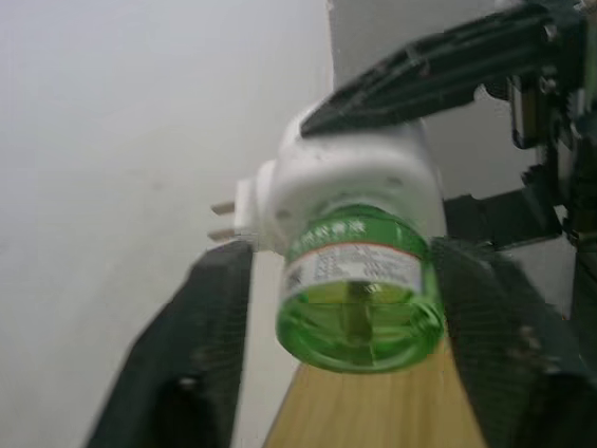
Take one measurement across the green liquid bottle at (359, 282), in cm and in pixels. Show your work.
Actual span ~ 4.3 cm
Edges: (359, 205), (359, 372)
Span in pixels = 372 - 205 = 167 px
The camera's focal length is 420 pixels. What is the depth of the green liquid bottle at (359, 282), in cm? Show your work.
Distance from the camera = focal length * actual span / span in pixels = 420 * 4.3 / 167 = 10.8 cm
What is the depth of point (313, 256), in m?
0.10
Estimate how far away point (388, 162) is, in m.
0.11
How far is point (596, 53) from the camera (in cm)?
10.8
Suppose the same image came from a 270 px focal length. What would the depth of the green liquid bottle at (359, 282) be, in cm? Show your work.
Distance from the camera = focal length * actual span / span in pixels = 270 * 4.3 / 167 = 7.0 cm
